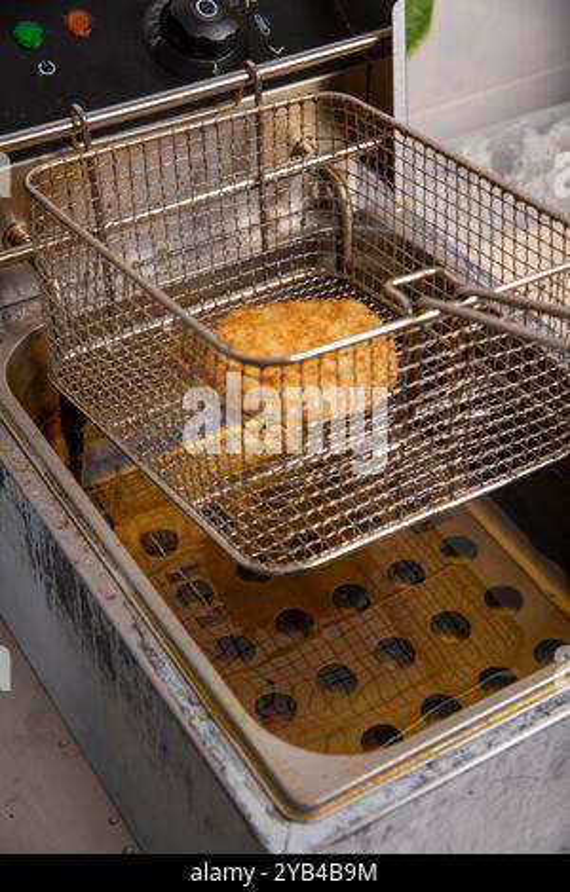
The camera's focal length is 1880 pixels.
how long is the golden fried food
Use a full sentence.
In the real world, the longest dimension of the golden fried food is about 11.0 centimetres.
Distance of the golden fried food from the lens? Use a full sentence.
Seen from the camera, the golden fried food lies at a depth of 89.6 centimetres.
